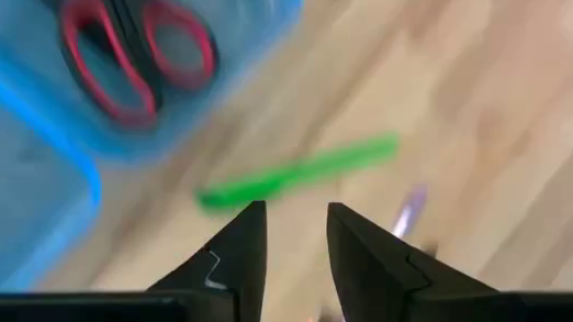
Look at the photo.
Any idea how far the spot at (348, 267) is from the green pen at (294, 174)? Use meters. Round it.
0.15 m
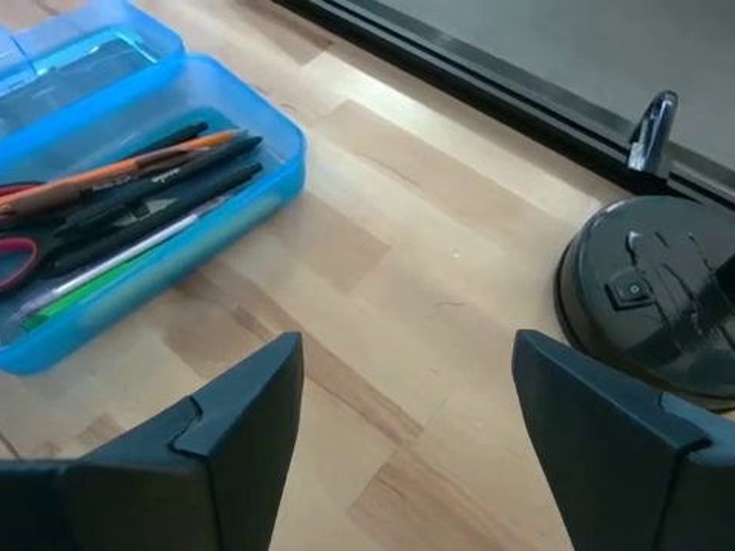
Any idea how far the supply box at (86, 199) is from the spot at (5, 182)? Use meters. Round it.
0.07 m
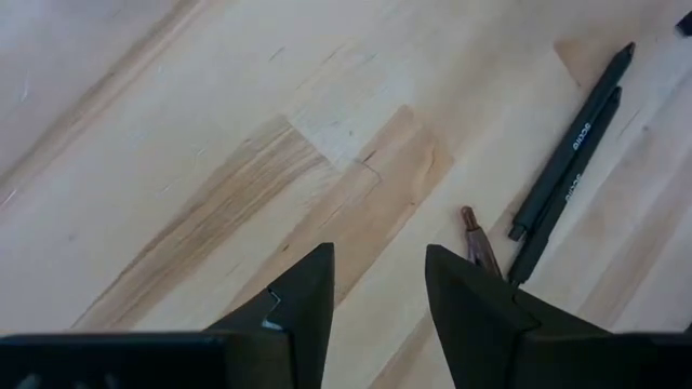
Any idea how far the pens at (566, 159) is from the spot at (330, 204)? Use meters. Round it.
0.15 m
